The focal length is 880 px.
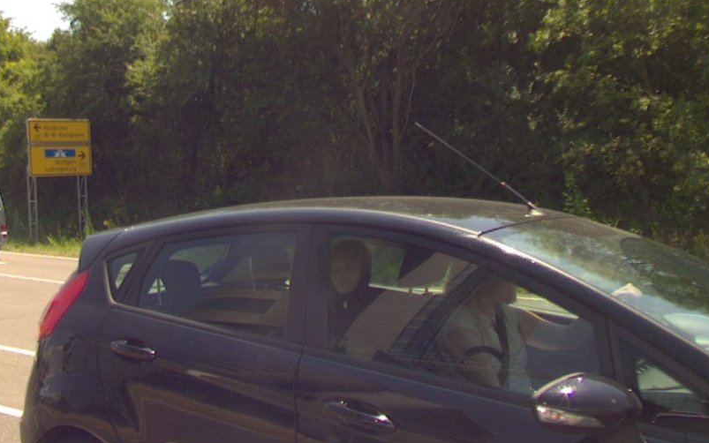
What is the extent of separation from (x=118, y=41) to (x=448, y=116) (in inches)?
512

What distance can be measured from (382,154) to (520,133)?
3991 mm

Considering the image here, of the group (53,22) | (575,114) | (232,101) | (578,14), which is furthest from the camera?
(53,22)

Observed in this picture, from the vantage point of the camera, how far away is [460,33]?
927 inches

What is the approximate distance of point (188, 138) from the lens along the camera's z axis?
2826 cm

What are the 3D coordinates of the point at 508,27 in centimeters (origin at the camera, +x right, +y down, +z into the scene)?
(351, -445, 2166)

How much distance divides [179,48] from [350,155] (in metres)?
6.14

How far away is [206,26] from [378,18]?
18.6 ft

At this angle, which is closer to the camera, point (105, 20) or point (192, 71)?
point (192, 71)

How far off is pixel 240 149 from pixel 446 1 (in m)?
8.79

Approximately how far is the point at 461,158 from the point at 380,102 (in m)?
3.37

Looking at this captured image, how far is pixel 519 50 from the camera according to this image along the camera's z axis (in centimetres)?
2309

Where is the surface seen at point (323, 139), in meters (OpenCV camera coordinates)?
(-0.90, -2.24, 24.94)

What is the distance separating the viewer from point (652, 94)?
64.2 feet

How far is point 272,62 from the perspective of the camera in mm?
24124

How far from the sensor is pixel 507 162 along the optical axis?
21.1 metres

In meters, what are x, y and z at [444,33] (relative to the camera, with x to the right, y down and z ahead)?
(2.29, -4.88, 24.09)

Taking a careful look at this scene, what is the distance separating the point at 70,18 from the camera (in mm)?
33051

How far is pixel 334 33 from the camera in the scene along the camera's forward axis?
22877 millimetres

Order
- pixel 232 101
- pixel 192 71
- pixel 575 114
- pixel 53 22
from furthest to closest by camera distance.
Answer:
pixel 53 22, pixel 232 101, pixel 192 71, pixel 575 114

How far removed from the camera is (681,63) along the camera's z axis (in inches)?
829

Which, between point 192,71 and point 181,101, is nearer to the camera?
point 192,71

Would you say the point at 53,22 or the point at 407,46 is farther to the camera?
the point at 53,22
